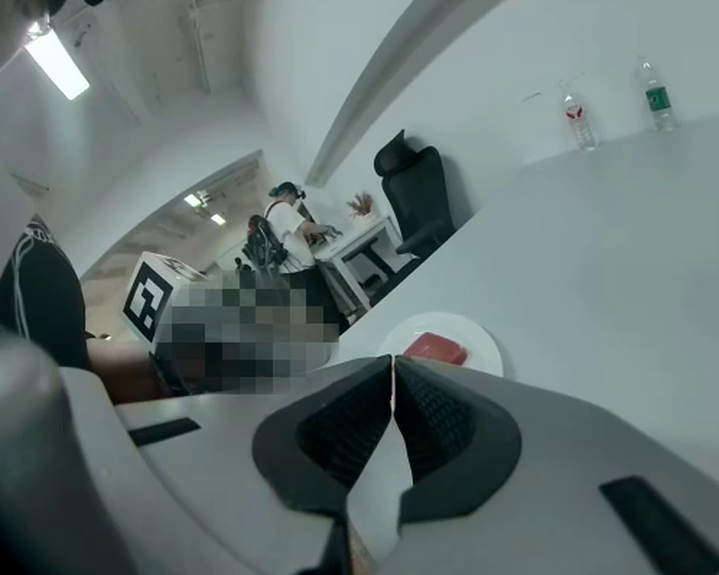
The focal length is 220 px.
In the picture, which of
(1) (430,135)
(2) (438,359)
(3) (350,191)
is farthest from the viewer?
(3) (350,191)

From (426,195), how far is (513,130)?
0.524 metres

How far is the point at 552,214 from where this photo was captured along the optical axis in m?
0.286

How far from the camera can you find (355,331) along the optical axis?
0.411 meters

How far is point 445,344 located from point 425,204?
100.5 centimetres

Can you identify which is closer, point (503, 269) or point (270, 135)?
point (503, 269)

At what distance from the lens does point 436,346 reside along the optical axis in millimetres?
225

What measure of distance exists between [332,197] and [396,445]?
93.68 inches

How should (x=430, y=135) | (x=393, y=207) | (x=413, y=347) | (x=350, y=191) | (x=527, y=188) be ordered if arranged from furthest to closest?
1. (x=350, y=191)
2. (x=393, y=207)
3. (x=430, y=135)
4. (x=527, y=188)
5. (x=413, y=347)

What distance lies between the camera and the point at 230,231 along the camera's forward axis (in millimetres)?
4626

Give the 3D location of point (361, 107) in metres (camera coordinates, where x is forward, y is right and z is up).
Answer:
(1.064, -0.024, 1.082)

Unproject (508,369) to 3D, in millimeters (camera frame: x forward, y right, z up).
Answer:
(167, 131, -79)

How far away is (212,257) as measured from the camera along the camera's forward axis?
4.559 m

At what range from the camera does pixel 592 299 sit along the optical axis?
0.467 ft

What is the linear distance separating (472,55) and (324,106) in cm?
97.3

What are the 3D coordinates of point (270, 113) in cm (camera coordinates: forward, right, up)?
(179.0, -99.1, 173.4)

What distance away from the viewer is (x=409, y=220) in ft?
4.117

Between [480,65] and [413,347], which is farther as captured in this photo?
[480,65]

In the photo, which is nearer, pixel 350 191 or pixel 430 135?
pixel 430 135

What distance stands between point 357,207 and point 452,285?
1.526 m

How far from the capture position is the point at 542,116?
44.0 centimetres

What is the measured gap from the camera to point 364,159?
1.413 meters

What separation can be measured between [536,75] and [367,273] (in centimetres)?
245.2
